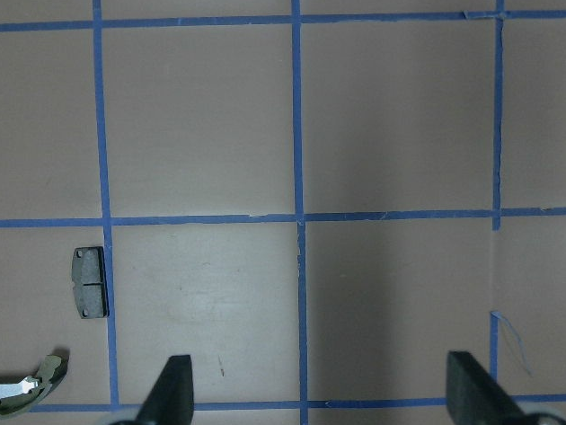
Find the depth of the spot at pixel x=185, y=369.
roughly 135 mm
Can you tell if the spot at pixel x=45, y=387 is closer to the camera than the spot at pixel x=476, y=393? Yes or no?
no
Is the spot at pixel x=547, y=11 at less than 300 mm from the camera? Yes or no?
no
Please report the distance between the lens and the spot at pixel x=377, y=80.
roughly 503 mm
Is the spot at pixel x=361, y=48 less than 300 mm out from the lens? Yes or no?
no
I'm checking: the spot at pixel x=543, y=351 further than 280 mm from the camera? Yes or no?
yes
